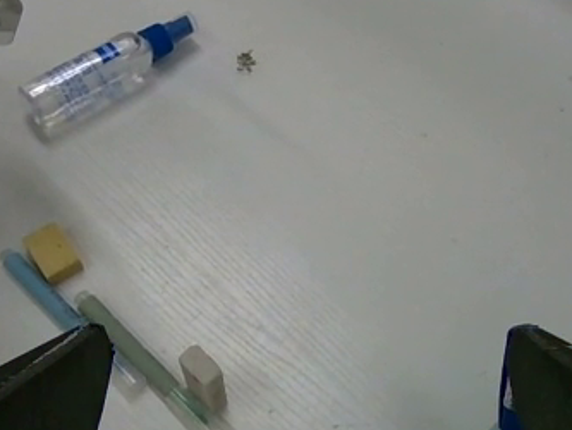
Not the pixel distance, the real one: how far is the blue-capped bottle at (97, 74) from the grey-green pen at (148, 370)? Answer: Measured in 3D, the distance from the blue-capped bottle at (97, 74) to the grey-green pen at (148, 370) is 20.5 centimetres.
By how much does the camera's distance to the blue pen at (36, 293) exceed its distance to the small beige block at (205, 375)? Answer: The blue pen at (36, 293) is more remote from the camera than the small beige block at (205, 375) by 6.8 centimetres.
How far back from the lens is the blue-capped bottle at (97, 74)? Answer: Relative to the camera, the blue-capped bottle at (97, 74) sits at a depth of 45.6 centimetres.
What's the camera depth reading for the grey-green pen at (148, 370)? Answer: As far as I can tell, the grey-green pen at (148, 370) is 36.8 centimetres from the camera.
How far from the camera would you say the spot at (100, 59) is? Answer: From the lens, the spot at (100, 59) is about 45.6 centimetres away.
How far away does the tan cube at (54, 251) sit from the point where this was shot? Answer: From the lens, the tan cube at (54, 251) is about 40.0 centimetres away.
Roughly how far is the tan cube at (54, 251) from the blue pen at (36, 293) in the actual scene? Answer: The direct distance between the tan cube at (54, 251) and the blue pen at (36, 293) works out to 2.6 centimetres.
